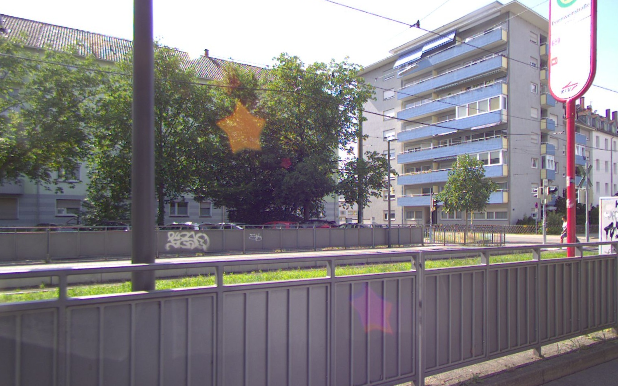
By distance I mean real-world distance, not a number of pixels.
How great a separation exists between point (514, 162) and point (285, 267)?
3852 cm

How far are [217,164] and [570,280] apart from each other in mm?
27726

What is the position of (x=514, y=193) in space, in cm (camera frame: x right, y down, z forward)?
(2169, 8, 4189)

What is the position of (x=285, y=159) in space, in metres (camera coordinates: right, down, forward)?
(-1.50, -2.09, 26.18)

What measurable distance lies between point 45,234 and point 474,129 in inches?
1695

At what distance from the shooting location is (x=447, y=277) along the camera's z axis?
9.22 meters

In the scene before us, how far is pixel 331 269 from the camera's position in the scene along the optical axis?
10.6 meters

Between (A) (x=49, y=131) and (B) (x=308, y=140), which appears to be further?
(B) (x=308, y=140)

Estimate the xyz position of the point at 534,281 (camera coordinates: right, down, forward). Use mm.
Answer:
(1952, 739, 3394)

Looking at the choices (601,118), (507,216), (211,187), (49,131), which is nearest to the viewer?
(49,131)

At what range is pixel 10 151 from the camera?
20970mm

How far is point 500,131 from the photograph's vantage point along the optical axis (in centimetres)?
4624

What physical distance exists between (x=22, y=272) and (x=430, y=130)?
45.3m

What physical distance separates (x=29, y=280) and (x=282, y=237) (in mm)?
7772

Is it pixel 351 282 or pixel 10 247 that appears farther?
pixel 10 247

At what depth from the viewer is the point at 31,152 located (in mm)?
24837

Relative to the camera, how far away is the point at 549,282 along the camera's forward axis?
11.8 ft

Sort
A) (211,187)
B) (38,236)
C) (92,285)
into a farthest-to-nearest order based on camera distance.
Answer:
(211,187) → (38,236) → (92,285)

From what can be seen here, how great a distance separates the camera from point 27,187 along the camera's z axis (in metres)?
32.5

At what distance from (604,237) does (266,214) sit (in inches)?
963

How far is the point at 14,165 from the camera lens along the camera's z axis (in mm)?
24765

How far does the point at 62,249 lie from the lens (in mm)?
11576

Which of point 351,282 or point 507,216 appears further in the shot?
point 507,216
